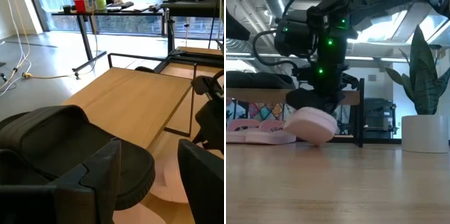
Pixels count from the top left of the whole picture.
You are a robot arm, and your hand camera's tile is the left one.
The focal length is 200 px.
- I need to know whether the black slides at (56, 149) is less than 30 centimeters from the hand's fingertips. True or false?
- True
